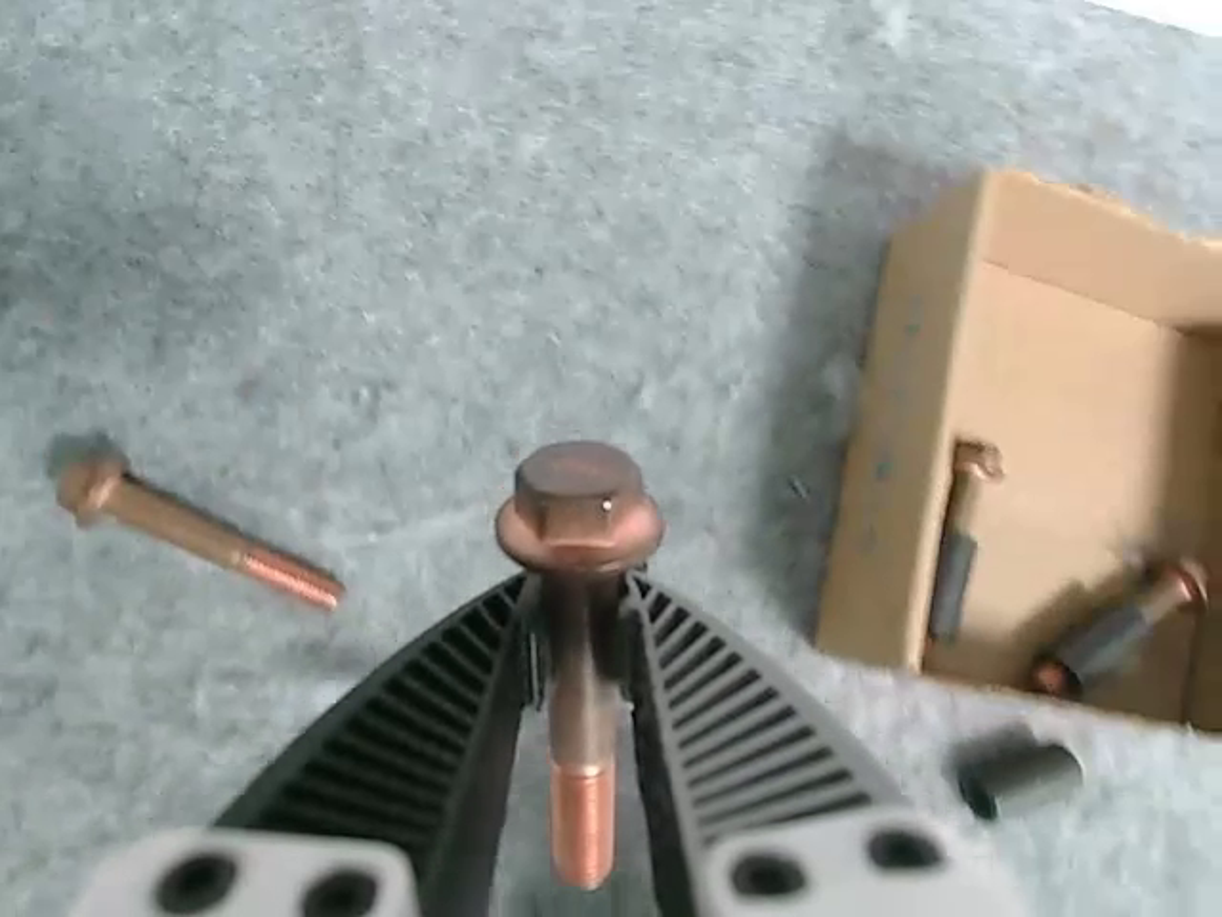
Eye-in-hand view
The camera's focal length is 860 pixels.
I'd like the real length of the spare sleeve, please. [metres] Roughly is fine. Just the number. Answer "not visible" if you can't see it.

0.04

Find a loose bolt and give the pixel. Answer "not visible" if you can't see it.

191,541

